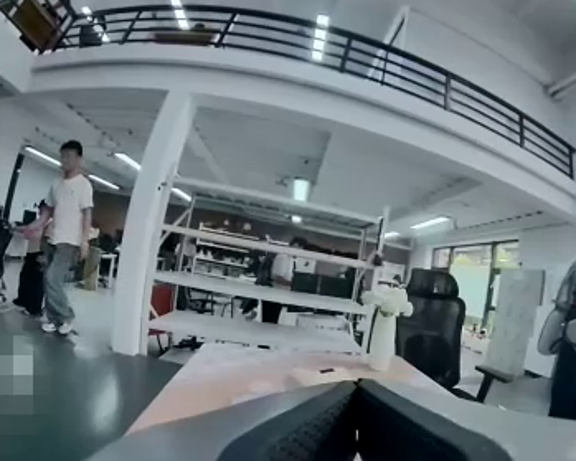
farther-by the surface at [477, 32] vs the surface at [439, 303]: 1.3 m
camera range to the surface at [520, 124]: 2.3 m
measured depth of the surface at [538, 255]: 2.7 m
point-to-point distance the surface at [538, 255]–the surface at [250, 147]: 4.9 m
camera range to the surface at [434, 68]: 2.4 m
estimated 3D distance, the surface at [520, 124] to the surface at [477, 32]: 1.7 m
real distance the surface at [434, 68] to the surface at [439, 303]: 2.8 m
